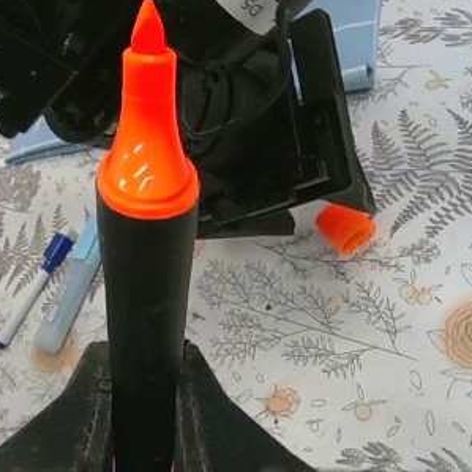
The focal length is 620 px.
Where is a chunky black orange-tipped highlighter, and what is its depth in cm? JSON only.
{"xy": [149, 188], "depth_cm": 9.2}
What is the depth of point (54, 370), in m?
0.459
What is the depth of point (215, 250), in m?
0.444
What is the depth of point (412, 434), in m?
0.326
